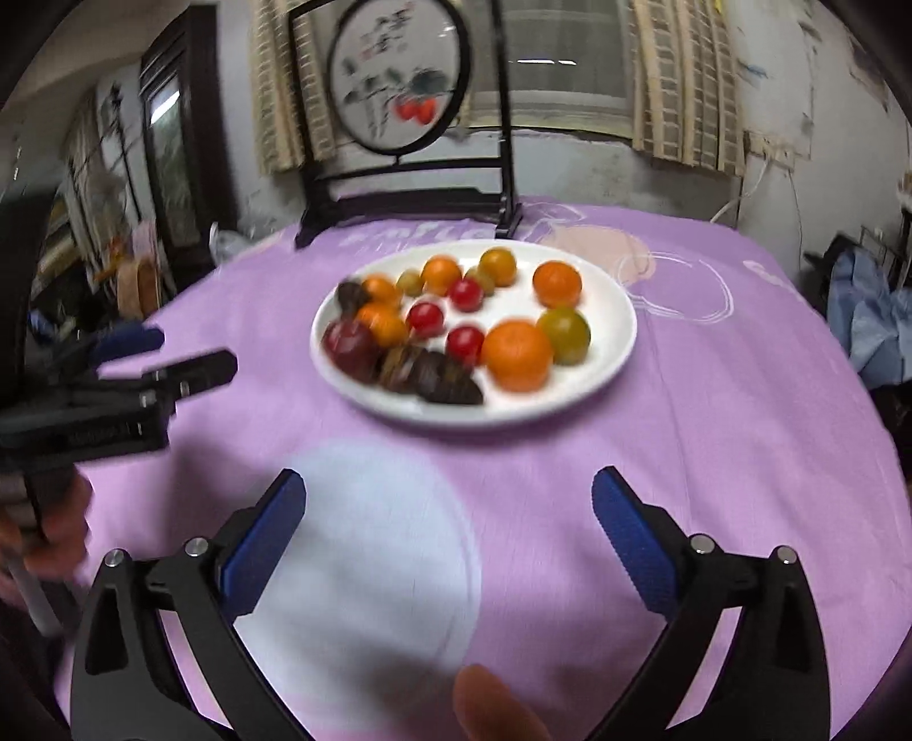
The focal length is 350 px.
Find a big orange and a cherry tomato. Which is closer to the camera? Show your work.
Big orange: pixel (517, 353), depth ≈ 20.8 cm
Cherry tomato: pixel (426, 317), depth ≈ 27.0 cm
Comparison: 20.8 < 27.0
Answer: big orange
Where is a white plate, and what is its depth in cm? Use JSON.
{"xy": [606, 307], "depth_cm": 27.1}
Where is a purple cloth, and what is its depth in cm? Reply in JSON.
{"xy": [739, 420], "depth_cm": 18.1}
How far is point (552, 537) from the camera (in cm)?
15.6
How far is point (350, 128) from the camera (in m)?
0.474
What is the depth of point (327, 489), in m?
0.191
